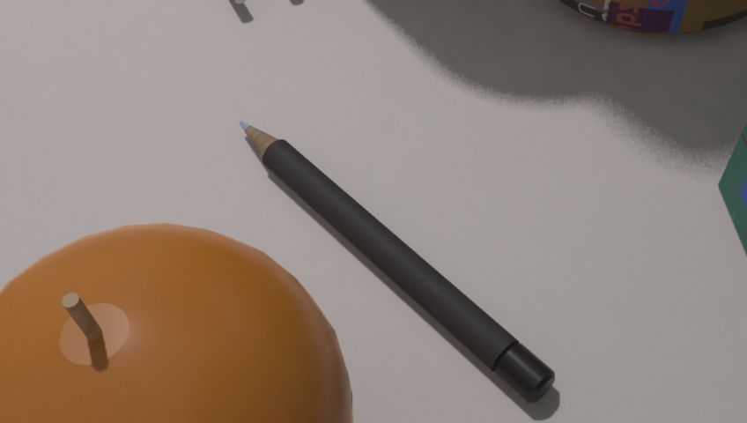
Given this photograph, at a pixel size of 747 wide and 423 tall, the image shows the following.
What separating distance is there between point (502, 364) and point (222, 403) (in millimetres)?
82

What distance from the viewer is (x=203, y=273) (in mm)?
135

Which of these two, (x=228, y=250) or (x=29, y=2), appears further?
(x=29, y=2)

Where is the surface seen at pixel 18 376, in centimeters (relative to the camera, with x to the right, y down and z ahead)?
(-5.5, 2.5, 12.2)

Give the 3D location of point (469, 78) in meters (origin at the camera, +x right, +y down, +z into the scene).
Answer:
(0.031, -0.042, 0.252)

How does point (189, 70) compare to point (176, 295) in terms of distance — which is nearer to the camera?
point (176, 295)

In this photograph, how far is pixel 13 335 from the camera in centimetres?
12.7

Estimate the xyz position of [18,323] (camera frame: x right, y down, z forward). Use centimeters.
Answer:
(-5.7, 1.8, 12.8)

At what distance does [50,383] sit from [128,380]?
0.012 metres

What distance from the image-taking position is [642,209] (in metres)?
0.218

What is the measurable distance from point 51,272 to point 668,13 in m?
0.196

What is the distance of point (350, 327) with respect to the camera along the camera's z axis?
20.1 cm

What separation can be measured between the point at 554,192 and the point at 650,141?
35mm

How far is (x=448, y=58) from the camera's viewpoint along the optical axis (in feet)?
0.849

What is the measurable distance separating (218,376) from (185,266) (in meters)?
0.022

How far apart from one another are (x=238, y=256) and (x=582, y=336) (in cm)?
9.5

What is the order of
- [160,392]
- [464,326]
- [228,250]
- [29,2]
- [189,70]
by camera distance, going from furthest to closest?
[29,2] > [189,70] > [464,326] > [228,250] > [160,392]

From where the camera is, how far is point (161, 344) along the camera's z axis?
12.4cm

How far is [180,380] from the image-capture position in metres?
0.121

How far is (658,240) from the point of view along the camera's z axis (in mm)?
212

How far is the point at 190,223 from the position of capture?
0.737 ft

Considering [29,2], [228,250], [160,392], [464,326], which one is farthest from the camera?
[29,2]
